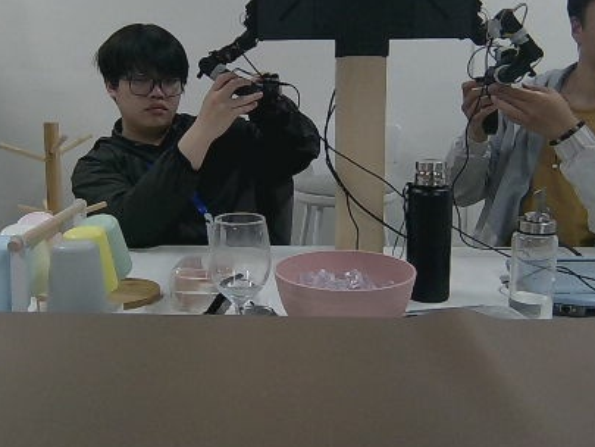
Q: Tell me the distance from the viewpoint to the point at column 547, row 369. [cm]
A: 63.6
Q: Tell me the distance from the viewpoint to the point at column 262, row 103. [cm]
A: 139.6
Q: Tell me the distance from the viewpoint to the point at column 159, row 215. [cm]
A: 138.9
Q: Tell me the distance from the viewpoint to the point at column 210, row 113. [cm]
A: 131.0
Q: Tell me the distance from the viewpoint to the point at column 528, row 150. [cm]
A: 159.8
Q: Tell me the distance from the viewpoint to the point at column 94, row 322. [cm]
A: 73.9
